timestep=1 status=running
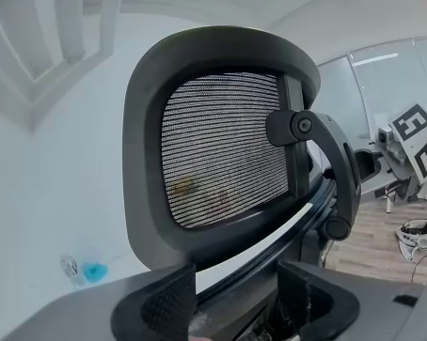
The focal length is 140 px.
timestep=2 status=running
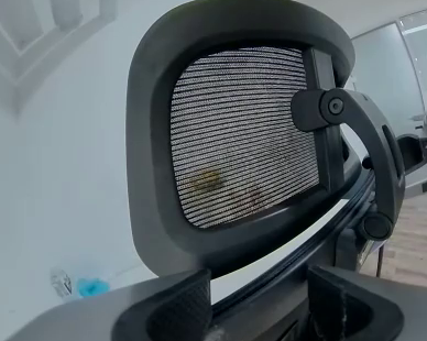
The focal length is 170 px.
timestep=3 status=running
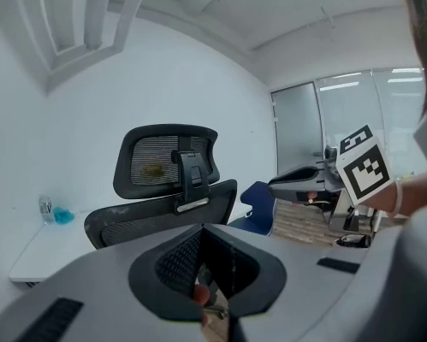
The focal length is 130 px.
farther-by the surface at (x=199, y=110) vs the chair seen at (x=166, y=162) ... 893 mm.
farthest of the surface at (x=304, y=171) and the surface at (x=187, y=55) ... The surface at (x=187, y=55).
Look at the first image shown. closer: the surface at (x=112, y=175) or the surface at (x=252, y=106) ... The surface at (x=252, y=106).
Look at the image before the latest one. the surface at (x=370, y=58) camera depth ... 1320 mm.
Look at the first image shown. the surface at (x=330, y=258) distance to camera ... 872 mm.
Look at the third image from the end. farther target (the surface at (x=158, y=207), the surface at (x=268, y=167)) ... The surface at (x=268, y=167).
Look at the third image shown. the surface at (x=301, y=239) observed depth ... 1436 mm.
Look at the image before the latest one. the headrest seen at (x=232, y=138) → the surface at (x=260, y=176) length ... 31 mm.
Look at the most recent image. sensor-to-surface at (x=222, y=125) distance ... 1427 mm.
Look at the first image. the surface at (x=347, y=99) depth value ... 1496 mm.
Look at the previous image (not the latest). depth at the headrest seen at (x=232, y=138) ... 107 mm.
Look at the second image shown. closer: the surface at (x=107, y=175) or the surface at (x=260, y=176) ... The surface at (x=260, y=176).
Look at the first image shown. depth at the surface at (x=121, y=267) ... 643 mm.
